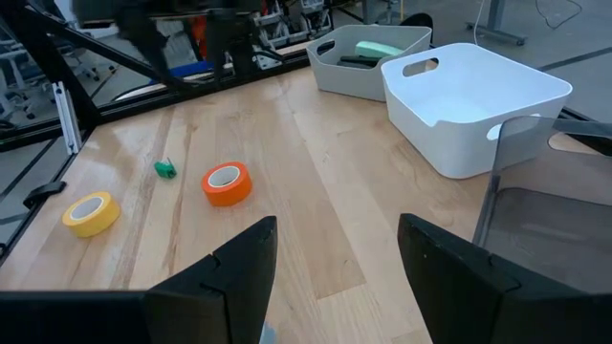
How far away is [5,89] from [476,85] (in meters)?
4.171

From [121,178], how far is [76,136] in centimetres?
21.5

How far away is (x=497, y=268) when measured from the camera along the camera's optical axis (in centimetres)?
6.6

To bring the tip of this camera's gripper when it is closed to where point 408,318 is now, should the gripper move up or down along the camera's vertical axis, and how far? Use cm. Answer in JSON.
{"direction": "down", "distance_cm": 9.8}

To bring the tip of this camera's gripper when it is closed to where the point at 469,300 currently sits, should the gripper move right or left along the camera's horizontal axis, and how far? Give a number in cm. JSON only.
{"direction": "right", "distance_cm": 2.5}

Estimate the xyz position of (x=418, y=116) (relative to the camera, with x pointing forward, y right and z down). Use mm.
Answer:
(362, 132, -67)

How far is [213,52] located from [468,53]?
1.143ft

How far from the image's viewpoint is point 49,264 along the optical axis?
372 mm

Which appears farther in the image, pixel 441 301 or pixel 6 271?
pixel 6 271

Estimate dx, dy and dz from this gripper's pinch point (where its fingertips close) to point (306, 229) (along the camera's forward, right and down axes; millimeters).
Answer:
(228, -10, 44)

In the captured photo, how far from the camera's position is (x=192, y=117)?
62.3 cm

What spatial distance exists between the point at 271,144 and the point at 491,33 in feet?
10.421

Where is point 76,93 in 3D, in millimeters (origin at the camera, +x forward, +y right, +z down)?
(638, -479, -167)

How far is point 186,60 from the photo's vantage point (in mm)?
2781

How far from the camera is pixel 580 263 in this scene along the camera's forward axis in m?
0.250

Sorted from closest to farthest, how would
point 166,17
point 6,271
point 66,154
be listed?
point 166,17
point 6,271
point 66,154

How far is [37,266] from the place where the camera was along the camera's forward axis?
0.373 m

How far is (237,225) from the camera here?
1.188 ft

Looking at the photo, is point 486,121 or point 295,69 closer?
point 486,121

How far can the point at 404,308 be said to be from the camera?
25.1 cm

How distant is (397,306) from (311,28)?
2.301 m

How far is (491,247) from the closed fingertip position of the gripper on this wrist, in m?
0.233

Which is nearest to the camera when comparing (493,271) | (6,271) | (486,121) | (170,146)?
(493,271)

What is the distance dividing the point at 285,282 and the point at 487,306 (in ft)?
0.818

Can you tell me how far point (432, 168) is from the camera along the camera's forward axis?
0.372m

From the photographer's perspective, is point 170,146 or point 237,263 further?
point 170,146

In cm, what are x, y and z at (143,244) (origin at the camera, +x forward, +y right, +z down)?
(36.8, -19.5, 8.6)
